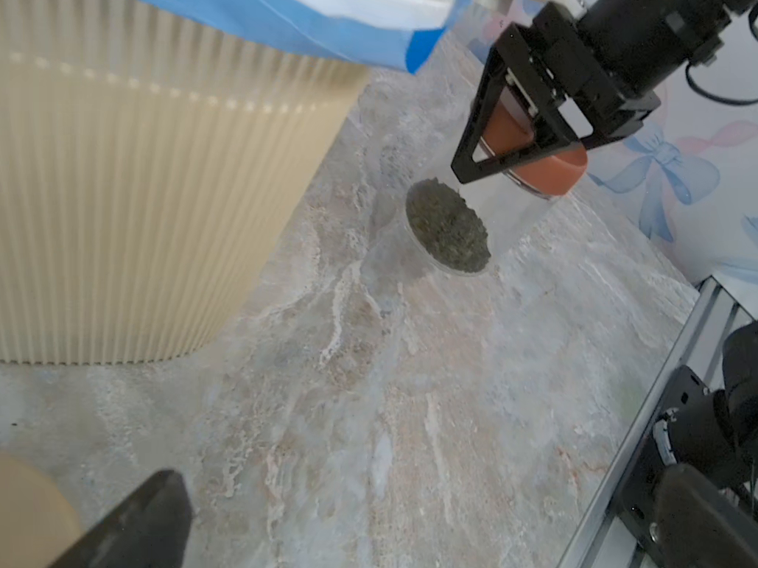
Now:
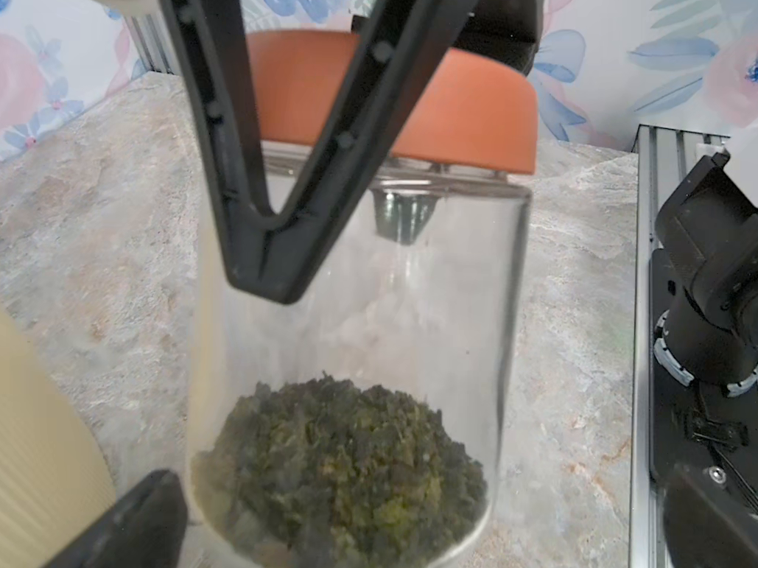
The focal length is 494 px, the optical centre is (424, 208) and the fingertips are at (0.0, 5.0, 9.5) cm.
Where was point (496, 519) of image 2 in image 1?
[497, 441]
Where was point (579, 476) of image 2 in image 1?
[563, 461]
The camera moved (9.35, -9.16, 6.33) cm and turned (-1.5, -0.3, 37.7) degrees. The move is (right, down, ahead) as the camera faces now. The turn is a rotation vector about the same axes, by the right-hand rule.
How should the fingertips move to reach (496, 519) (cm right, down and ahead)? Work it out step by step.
Same point in image 1: (497, 441)
Lens distortion: small
Without the rotation = (497, 441) rotated by (1.5, 0.3, -37.7) degrees = (621, 334)
Shift in y = 334 − 519 = -185 px
Pixels from centre = 334 − 208 = 126 px
Depth = (focal length × move down − pixels from centre × move ahead) ÷ shift = (494 × (-9.16) − 126 × 6.33) ÷ (-185) = (-4525.04 − 797.58) ÷ (-185) = -5322.62 ÷ (-185) = 28.8 cm
Right of the camera ≈ 4.3 cm
Down from the camera ≈ 16.9 cm
Offset = (right, down, depth) − fingertips = (4.3, 16.9, 28.8) − (0.0, 5.0, 9.5) = (4.3, 11.9, 19.3) cm
Between the fingers? no
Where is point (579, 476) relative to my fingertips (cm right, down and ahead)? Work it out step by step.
Same point in image 1: (563, 461)
Lens distortion: small
Without the rotation = (563, 461) rotated by (1.5, 0.3, -37.7) degrees = (685, 310)
Shift in y = 310 − 476 = -166 px
Pixels from centre = 310 − 208 = 102 px
Depth = (focal length × move down − pixels from centre × move ahead) ÷ shift = (494 × (-9.16) − 102 × 6.33) ÷ (-166) = (-4525.04 − 645.66) ÷ (-166) = -5170.7 ÷ (-166) = 31.1 cm
Right of the camera ≈ 9.8 cm
Down from the camera ≈ 15.7 cm
Offset = (right, down, depth) − fingertips = (9.8, 15.7, 31.1) − (0.0, 5.0, 9.5) = (9.8, 10.7, 21.6) cm
Between the fingers? no
